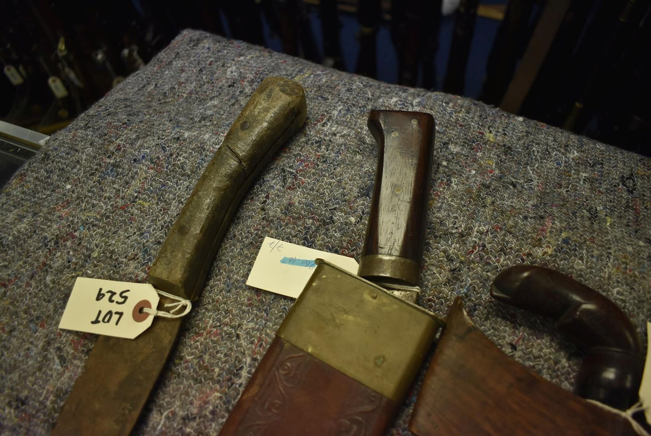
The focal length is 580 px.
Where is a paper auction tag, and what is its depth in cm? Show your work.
Pixel: (290, 266)
Endpoints: (251, 270), (354, 260)
Size in the image = √((354 − 251)² + (270 − 260)²) = 103 px
Actual size ≈ 5.7 cm
Depth = focal length × actual size / size in the image = 580 × 5.7 / 103 = 32.1 cm
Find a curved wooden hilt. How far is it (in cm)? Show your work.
Pixel: (583, 328)
Endpoints: (517, 266), (639, 386)
Size in the image = √((639 − 517)² + (386 − 266)²) = 171 px
Actual size ≈ 7.8 cm
Depth = focal length × actual size / size in the image = 580 × 7.8 / 171 = 26.5 cm
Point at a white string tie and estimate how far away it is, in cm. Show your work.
Pixel: (170, 305)
Endpoints: (142, 308), (191, 306)
Size in the image = √((191 − 142)² + (308 − 306)²) = 49 px
Actual size ≈ 2.5 cm
Depth = focal length × actual size / size in the image = 580 × 2.5 / 49 = 29.6 cm
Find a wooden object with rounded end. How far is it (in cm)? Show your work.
Pixel: (228, 186)
Endpoints: (165, 290), (290, 81)
Size in the image = √((290 − 165)² + (290 − 81)²) = 244 px
Actual size ≈ 13.4 cm
Depth = focal length × actual size / size in the image = 580 × 13.4 / 244 = 31.9 cm
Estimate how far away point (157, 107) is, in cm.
40.0
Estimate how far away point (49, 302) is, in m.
0.324
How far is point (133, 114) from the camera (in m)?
0.391
